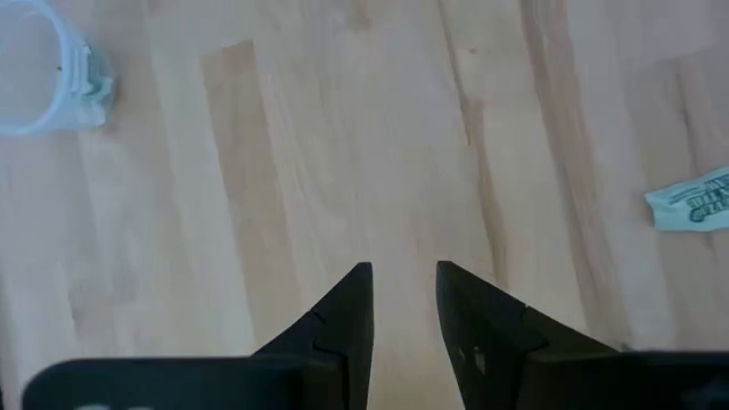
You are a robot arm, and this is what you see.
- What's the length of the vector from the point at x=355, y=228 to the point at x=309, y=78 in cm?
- 11.6 cm
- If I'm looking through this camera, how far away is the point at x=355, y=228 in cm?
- 26.5 cm
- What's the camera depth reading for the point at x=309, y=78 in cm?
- 27.1 cm
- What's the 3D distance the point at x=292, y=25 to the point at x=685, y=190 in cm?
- 27.6 cm
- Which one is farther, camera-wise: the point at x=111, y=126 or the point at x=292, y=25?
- The point at x=111, y=126
